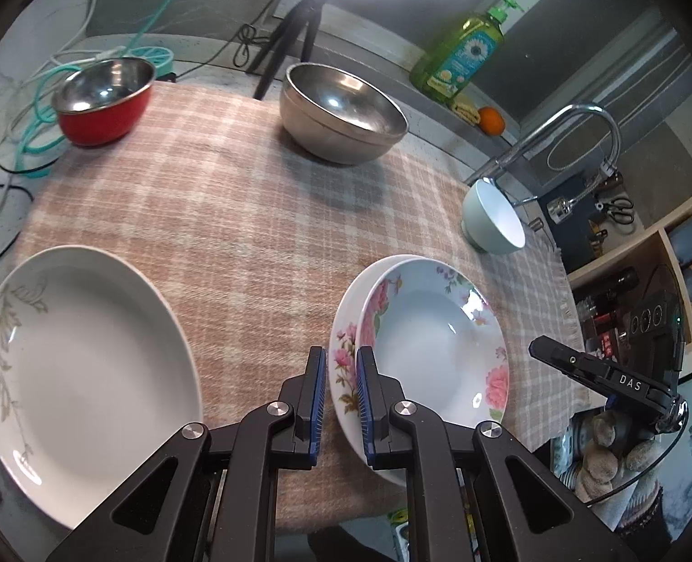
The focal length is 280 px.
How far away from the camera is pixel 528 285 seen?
0.421 meters

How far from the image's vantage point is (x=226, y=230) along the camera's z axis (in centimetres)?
19.9

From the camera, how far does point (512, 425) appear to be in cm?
27.9

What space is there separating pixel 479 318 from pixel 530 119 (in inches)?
29.75

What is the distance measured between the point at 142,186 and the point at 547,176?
899 millimetres

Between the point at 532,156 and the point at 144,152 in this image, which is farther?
the point at 532,156

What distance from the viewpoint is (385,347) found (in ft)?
0.698

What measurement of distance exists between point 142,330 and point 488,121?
67.9cm

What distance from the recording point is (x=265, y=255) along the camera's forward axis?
0.208 metres

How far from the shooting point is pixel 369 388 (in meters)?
0.089

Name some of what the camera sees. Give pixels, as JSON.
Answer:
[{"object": "larger white plate", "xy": [83, 367]}, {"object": "empty steel bowl", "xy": [342, 113]}, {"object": "empty red bowl", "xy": [103, 101]}]

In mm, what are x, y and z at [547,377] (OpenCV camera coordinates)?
(341, 161, 360)

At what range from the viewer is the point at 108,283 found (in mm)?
125

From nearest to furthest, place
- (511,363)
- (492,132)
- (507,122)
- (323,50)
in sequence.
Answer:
(511,363) < (323,50) < (492,132) < (507,122)

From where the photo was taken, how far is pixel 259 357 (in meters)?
0.178

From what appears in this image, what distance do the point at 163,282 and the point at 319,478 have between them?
0.576ft

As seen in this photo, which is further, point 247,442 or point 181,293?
point 181,293

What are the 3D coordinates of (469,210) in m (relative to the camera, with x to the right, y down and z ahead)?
(0.159, -0.090, 0.326)
